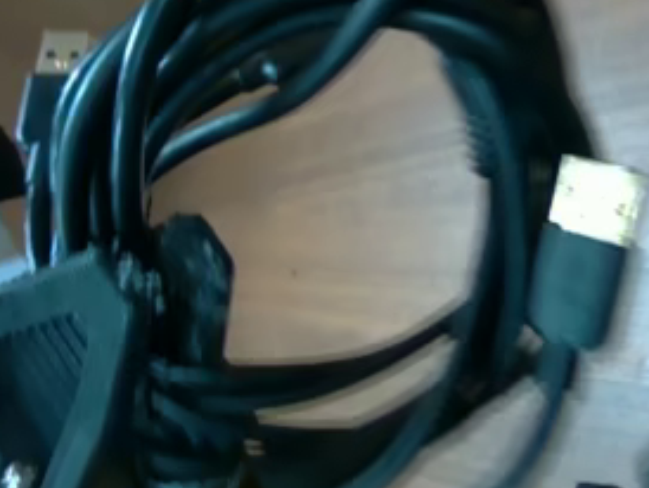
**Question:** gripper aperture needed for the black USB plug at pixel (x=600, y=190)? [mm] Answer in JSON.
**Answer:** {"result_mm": 15}

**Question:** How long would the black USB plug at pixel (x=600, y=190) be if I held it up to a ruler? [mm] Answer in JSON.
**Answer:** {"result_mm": 34}

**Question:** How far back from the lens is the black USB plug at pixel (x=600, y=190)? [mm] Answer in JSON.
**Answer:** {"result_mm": 137}

